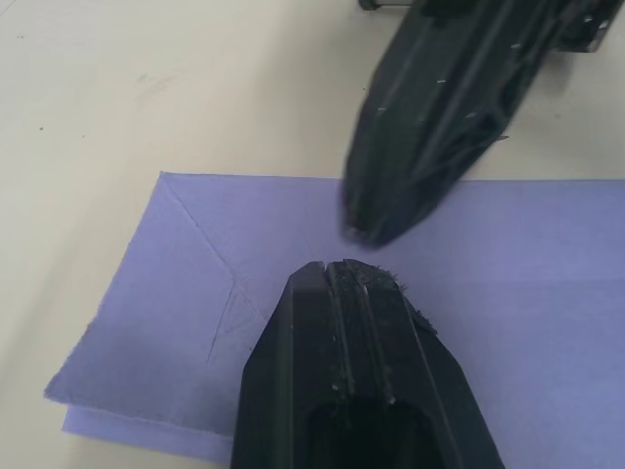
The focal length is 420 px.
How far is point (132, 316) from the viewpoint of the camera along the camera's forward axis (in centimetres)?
9.9

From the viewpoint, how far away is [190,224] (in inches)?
4.43

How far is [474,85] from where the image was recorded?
0.256 feet

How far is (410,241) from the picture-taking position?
0.100 meters

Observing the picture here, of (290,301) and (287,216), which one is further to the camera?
(287,216)

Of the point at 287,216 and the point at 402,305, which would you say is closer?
the point at 402,305

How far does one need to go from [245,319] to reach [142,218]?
0.049 meters

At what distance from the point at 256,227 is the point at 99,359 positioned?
48mm

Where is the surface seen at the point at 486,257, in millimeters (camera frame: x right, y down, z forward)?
(39, 5, 95)

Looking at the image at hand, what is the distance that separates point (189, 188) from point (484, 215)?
0.264 feet

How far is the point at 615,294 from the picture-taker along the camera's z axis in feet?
0.285

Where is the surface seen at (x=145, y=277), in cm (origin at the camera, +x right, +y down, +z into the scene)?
(-4.3, 1.1, 10.5)

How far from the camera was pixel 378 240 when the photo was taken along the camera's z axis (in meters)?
0.093

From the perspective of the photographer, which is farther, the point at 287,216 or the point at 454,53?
the point at 287,216

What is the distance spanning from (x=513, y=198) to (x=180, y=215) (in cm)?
8.8

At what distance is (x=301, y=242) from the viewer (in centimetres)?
10.1

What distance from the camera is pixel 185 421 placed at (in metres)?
0.078
